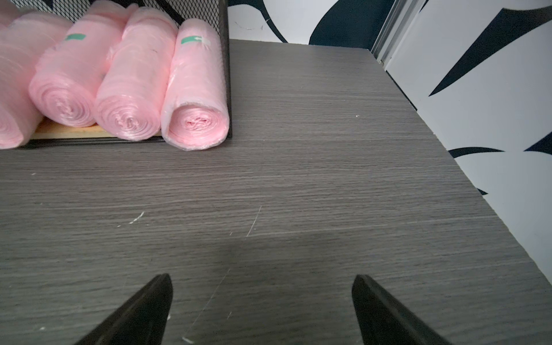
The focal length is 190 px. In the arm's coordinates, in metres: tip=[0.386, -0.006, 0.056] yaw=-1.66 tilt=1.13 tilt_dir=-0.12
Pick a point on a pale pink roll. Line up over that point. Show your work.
Pale pink roll: pixel (37, 30)
Spot straight below the gripper: (262, 297)
Gap right in the picture ≈ -0.213 m
Gap up in the picture ≈ 0.187 m
Picture right, in the arm's axes = (cos(yaw), sin(yaw)) = (cos(-1.66), sin(-1.66)) = (-0.089, -0.996)
Picture up, in the arm's axes = (-sin(yaw), cos(yaw)) = (0.996, -0.089)
Move = gap right · picture right + gap up · picture up = -0.213 · (-0.089, -0.996) + 0.187 · (0.996, -0.089) = (0.205, 0.196) m
Goal = tip + move = (0.386, -0.006) + (0.205, 0.196) = (0.591, 0.190) m
Distance to move = √(0.205² + 0.196²) = 0.284 m
Lined up to begin with (within 0.02 m)? 0.284 ≥ 0.02, so no
